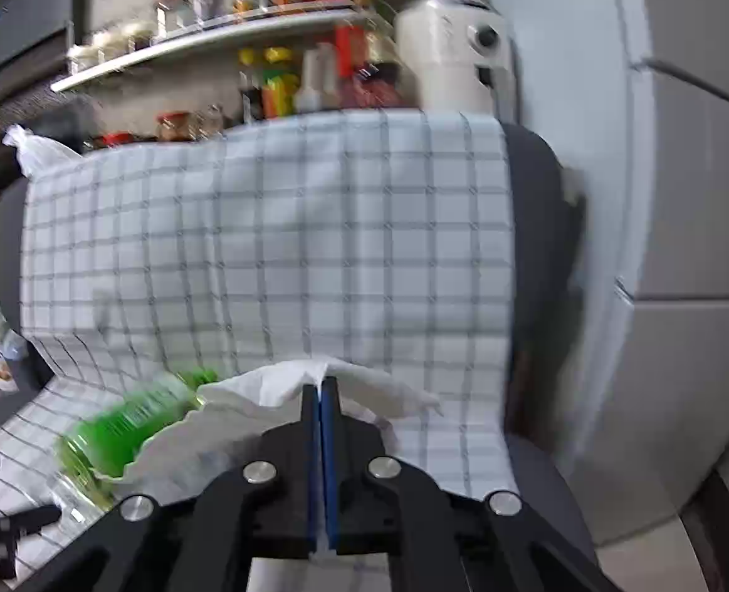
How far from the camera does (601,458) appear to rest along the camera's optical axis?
477mm

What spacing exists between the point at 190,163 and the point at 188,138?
0.475 m

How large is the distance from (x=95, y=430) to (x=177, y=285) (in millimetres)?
199

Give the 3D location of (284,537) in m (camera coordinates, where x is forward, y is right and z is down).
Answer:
(0.061, -0.014, 0.045)

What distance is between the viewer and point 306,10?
61.2cm

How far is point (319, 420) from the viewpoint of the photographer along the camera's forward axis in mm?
101

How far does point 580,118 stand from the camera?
0.448 m

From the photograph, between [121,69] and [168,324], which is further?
[121,69]

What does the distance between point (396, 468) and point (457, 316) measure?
34.8cm

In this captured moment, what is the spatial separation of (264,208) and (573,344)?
478 millimetres

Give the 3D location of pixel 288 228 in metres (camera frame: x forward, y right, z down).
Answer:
(0.402, -0.080, -0.072)

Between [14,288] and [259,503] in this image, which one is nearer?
[259,503]

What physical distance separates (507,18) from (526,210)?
0.547m

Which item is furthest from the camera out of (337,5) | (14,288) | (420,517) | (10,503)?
(337,5)

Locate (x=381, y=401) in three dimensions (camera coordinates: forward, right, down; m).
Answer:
(0.142, 0.007, 0.040)

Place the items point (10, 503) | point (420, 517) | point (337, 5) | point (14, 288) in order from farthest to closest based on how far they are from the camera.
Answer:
1. point (337, 5)
2. point (14, 288)
3. point (10, 503)
4. point (420, 517)

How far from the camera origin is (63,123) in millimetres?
768

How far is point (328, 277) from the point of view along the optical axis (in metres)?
0.415

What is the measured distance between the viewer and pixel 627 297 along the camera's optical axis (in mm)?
388

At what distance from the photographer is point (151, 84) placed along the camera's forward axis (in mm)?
751

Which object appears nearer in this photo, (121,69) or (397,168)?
(397,168)

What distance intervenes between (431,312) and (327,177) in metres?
0.182

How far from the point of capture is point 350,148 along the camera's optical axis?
0.400 meters
